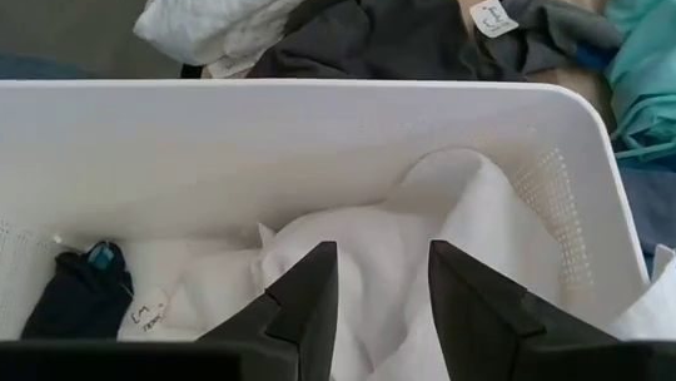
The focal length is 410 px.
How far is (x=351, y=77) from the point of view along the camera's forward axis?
361mm

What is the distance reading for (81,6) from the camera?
58.15 inches

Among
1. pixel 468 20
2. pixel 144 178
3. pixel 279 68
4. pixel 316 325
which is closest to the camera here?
pixel 316 325

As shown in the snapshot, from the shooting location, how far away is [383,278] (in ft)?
0.747

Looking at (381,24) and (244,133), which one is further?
(381,24)

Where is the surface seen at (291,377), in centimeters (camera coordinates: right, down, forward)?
(-0.6, 2.5, 5.3)

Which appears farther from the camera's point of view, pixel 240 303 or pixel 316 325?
pixel 240 303

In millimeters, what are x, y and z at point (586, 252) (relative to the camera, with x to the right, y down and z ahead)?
(114, 29, 184)

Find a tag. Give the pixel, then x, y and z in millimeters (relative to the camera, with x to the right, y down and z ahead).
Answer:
[150,311], at (-157, 102, 341)

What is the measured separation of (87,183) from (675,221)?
459mm

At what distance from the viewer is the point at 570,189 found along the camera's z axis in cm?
19.2

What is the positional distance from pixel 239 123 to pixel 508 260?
0.492 feet

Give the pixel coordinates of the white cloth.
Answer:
(462,224)

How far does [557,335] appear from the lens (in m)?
0.060

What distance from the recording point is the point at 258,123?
199 millimetres

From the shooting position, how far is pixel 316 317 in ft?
0.224

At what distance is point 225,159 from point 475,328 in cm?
18.5

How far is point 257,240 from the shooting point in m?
0.346

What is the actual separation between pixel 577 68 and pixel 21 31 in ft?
5.758
